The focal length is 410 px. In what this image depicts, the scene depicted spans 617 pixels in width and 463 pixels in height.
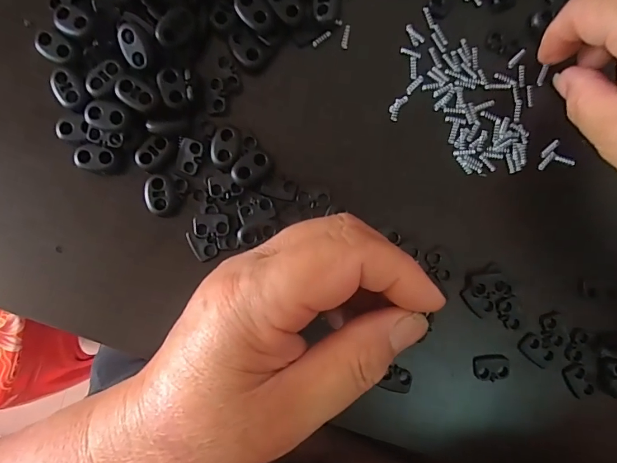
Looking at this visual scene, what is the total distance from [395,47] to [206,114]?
4.11 inches

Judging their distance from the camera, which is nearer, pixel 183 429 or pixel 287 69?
pixel 183 429

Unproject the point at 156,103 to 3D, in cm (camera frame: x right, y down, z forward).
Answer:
(-7.4, -6.2, 20.2)

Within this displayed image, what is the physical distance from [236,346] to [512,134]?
18.3 centimetres

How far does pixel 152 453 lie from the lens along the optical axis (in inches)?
5.08

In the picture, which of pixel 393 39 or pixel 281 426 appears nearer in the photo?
pixel 281 426

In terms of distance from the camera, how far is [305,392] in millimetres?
129

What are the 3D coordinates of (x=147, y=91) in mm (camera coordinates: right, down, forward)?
(-78, -67, 200)

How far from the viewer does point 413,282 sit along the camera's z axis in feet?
0.438

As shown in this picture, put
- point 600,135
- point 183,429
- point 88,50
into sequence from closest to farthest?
point 183,429, point 600,135, point 88,50

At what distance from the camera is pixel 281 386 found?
128mm

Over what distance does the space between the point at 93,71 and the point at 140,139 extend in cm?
3.9

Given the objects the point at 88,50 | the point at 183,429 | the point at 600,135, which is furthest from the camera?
the point at 88,50

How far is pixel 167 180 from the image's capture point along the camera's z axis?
208 mm

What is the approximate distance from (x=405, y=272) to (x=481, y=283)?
101mm

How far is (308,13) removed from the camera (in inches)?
8.37

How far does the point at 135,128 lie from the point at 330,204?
0.104m

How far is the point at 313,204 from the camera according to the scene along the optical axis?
0.214m

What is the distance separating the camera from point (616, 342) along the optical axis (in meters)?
0.206

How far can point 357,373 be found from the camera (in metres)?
0.133

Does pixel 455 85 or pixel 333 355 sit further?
pixel 455 85

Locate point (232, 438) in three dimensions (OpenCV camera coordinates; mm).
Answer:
(-24, 65, 124)
